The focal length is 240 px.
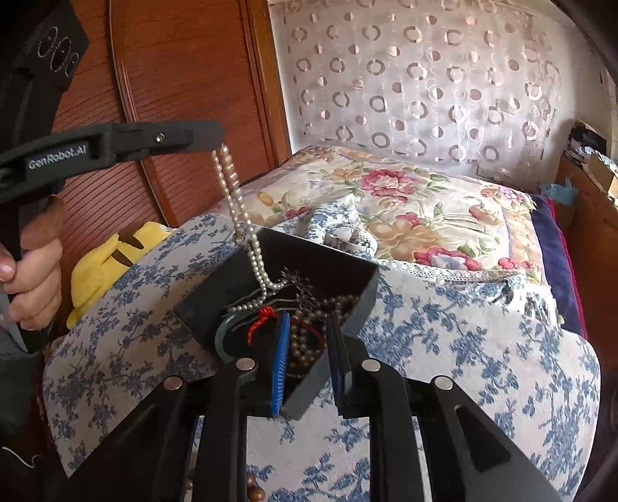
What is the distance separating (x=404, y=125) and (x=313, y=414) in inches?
78.09

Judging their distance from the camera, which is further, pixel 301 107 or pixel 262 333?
pixel 301 107

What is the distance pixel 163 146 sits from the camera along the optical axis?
0.305ft

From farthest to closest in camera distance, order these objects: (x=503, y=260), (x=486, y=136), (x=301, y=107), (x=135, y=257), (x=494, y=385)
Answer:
1. (x=301, y=107)
2. (x=486, y=136)
3. (x=503, y=260)
4. (x=135, y=257)
5. (x=494, y=385)

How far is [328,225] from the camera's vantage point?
743 millimetres

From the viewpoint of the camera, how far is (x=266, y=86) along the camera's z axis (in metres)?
1.021

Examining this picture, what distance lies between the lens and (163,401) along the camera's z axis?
0.052 metres

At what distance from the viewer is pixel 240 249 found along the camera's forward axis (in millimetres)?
221

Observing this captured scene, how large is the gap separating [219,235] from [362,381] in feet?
1.069

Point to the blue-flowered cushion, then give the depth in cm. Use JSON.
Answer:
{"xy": [483, 348], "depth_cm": 16.1}

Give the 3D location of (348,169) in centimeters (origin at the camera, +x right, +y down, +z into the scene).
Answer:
(20.5, -46.2, 114.1)

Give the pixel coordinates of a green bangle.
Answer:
(222, 336)

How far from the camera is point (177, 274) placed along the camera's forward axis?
296 millimetres

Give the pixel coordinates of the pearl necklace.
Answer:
(247, 236)

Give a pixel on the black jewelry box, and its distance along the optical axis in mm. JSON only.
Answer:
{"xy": [347, 278], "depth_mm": 202}

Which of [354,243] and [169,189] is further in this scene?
[169,189]

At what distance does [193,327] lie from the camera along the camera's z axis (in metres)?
0.193

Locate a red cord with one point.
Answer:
(260, 319)

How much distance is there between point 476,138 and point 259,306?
6.422ft

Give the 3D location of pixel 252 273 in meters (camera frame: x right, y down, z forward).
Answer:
(-0.058, 0.014, 0.242)

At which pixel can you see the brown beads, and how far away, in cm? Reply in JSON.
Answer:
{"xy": [309, 340], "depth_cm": 19.3}

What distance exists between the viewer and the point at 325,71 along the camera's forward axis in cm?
152.4

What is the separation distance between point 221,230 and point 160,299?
0.147 metres
